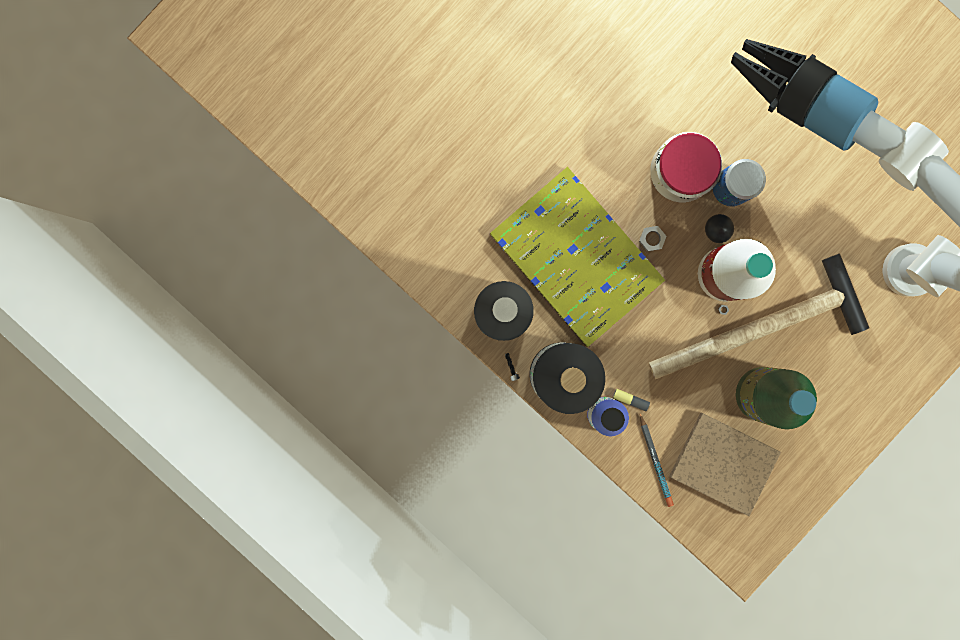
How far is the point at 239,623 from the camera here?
3.111m

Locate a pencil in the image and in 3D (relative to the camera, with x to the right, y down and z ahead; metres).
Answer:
(656, 463), at (0.242, 0.197, 2.388)

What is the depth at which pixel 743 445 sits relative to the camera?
2372 mm

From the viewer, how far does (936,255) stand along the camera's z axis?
221.9 cm

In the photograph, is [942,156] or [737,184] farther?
[737,184]

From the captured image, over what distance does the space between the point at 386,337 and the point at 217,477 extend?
3.786 feet

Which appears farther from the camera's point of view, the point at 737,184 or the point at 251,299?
the point at 251,299

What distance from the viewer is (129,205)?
3.116m

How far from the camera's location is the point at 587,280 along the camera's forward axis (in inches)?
93.75

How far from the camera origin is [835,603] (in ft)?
10.207

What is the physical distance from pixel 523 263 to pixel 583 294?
0.092 metres

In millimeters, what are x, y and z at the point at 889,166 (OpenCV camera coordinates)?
(478, -179, 2029)

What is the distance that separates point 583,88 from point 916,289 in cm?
53.0

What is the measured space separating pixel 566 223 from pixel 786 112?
1.368 feet

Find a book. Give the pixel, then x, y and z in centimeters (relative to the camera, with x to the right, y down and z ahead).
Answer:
(577, 257), at (13.3, -8.6, 238.1)

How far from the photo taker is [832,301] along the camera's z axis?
237.3 cm

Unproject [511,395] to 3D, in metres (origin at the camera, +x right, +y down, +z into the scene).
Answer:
(0.056, 0.135, 3.114)

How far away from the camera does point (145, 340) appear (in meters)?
2.429

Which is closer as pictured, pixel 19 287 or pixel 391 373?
pixel 19 287
